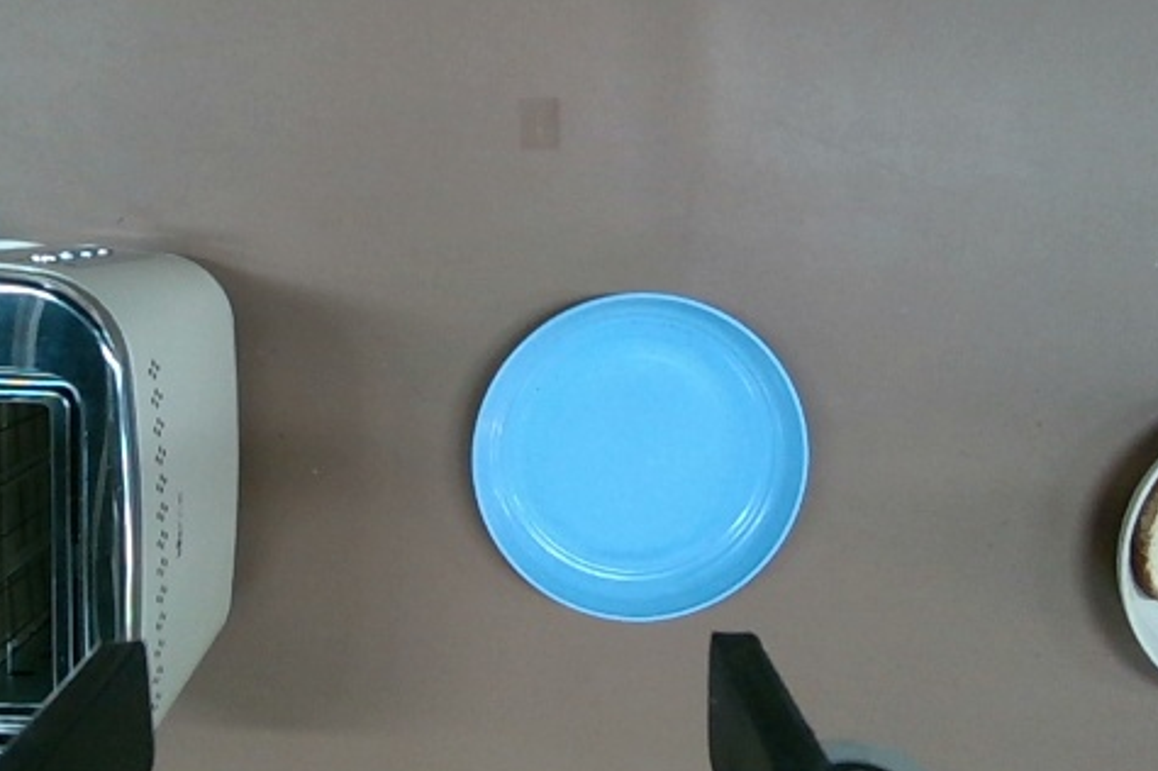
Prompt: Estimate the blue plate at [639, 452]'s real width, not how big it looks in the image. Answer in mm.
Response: Maybe 200 millimetres.

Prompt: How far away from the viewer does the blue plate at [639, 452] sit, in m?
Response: It's about 0.57 metres away.

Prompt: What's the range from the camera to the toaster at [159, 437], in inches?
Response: Looks like 17 inches.

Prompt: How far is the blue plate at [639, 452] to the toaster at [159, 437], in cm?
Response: Best guess: 28 centimetres.

